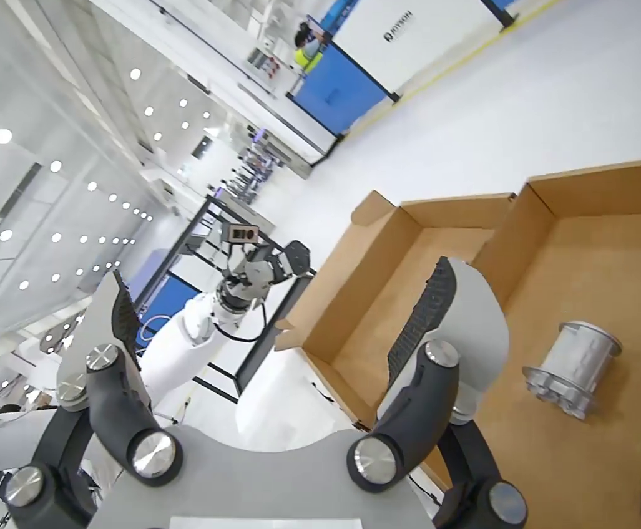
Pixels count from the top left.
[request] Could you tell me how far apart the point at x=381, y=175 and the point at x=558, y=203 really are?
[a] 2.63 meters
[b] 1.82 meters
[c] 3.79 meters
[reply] [a] 2.63 meters
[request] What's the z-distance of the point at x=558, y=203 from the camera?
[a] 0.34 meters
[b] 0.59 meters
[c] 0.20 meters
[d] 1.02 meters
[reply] [a] 0.34 meters
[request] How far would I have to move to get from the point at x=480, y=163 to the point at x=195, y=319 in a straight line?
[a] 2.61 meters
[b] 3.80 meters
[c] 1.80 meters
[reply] [c] 1.80 meters
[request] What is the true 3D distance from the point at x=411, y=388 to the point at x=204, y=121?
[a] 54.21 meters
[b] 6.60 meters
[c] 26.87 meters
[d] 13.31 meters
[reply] [b] 6.60 meters
